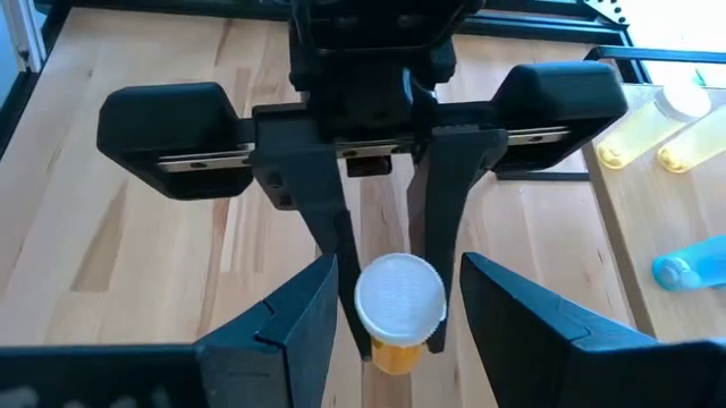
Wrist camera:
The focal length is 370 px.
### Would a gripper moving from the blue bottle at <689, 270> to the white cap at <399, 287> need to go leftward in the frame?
yes

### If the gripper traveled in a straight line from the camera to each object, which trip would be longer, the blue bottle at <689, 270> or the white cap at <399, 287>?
the blue bottle

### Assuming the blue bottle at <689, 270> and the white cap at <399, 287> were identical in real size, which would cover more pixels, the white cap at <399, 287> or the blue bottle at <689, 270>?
the white cap

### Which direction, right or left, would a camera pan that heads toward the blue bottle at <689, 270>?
right

